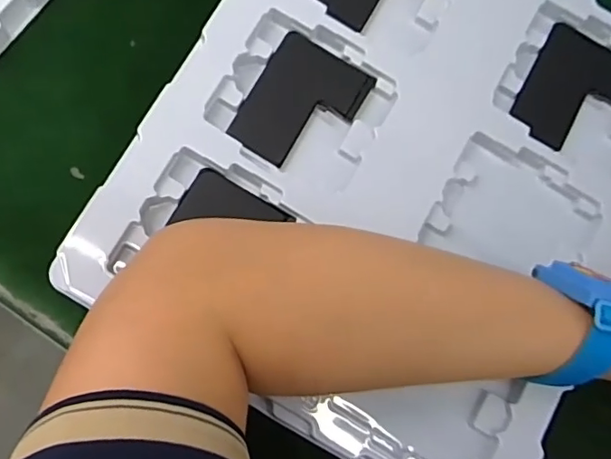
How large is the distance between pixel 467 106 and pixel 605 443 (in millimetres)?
211

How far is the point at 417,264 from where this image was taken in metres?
0.260

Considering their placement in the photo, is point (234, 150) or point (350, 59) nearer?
point (234, 150)

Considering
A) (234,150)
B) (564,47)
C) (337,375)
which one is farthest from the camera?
(564,47)

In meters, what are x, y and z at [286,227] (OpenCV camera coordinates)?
(-0.010, 0.000, 0.251)

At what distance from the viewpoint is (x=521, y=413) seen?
0.305 m

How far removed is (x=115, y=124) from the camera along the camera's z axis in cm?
31.2

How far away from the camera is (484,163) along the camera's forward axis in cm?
34.1

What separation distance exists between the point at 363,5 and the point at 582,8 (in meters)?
0.140

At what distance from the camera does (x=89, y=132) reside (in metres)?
0.307

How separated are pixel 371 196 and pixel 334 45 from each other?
0.095m

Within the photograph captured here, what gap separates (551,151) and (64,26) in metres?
0.305

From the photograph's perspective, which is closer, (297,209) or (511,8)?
(297,209)

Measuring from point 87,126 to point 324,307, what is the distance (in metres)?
0.183

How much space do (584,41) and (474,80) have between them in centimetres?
8.3

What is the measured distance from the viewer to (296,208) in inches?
12.07

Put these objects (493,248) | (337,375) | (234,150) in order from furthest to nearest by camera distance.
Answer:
(493,248) > (234,150) > (337,375)

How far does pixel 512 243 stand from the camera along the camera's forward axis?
340mm

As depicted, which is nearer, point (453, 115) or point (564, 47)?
point (453, 115)

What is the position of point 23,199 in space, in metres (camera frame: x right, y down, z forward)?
(-0.158, -0.017, 0.285)

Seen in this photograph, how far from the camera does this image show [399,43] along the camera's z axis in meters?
0.346

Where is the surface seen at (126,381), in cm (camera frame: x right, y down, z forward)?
(-6.6, 5.6, 18.7)

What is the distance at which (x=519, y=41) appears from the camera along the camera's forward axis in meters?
0.360
